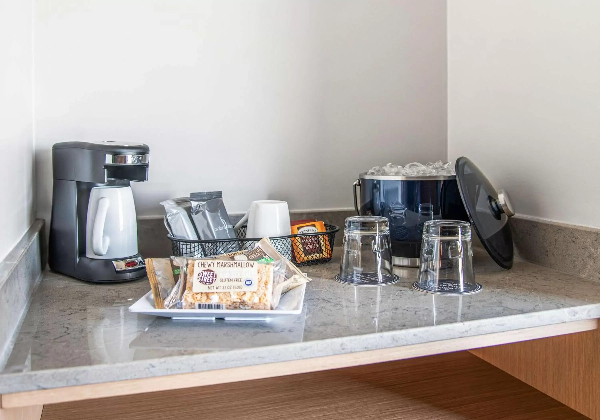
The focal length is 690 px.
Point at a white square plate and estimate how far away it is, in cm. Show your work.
Position in the image: (226, 313)
Edge pixels: (129, 311), (302, 307)
Apparent size = √((302 − 129)² + (311 − 307)²) = 173 px
True size ≈ 19.6 cm
Distance = focal length × true size ÷ apparent size = 690 × 19.6 ÷ 173 = 78.2 cm
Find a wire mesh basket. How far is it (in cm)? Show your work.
Position in the image: (283, 245)
Edge pixels: (171, 246), (332, 246)
Apparent size = 332 − 171 = 161 px
True size ≈ 23.7 cm
Distance = focal length × true size ÷ apparent size = 690 × 23.7 ÷ 161 = 101.6 cm
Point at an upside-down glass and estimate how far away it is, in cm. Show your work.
Position in the image: (447, 258)
Edge pixels: (444, 220), (448, 294)
Apparent size = √((448 − 444)² + (294 − 220)²) = 74 px
True size ≈ 9.6 cm
Distance = focal length × true size ÷ apparent size = 690 × 9.6 ÷ 74 = 89.5 cm
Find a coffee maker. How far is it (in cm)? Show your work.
Position in the image: (96, 210)
Edge pixels: (95, 282), (98, 141)
Apparent size = √((98 − 95)² + (282 − 141)²) = 141 px
True size ≈ 19.6 cm
Distance = focal length × true size ÷ apparent size = 690 × 19.6 ÷ 141 = 95.9 cm
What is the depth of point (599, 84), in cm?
91.0
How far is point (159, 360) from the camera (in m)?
0.700
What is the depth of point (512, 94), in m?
1.064
